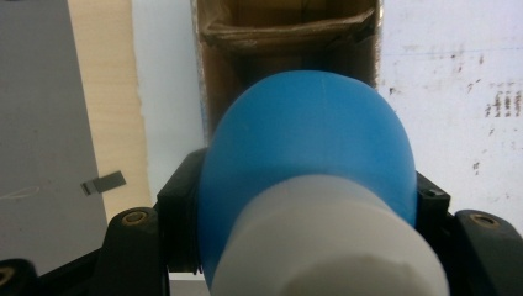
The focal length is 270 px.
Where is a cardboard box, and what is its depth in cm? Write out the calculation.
Pixel: (280, 33)
Edges: (199, 70), (374, 70)
Size in pixels = 374 - 199 = 175 px
Actual size ~ 10.1 cm
Depth = focal length * actual size / size in pixels = 270 * 10.1 / 175 = 15.6 cm
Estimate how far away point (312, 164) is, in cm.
7.9
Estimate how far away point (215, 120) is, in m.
0.181
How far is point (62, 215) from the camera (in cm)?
110.3
